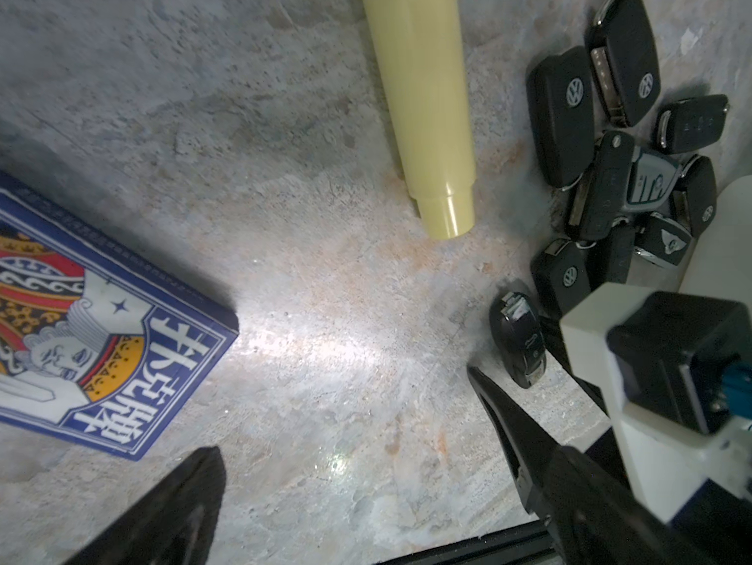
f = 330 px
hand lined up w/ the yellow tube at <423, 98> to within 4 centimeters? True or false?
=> false
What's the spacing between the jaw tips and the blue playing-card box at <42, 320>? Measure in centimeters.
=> 10.7 centimeters away.
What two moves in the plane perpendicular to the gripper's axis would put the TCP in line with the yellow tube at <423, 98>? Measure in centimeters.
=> It's 1.5 centimeters to the right and 8.6 centimeters up.
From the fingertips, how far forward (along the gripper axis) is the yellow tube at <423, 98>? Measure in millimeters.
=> Estimated 73 millimeters.
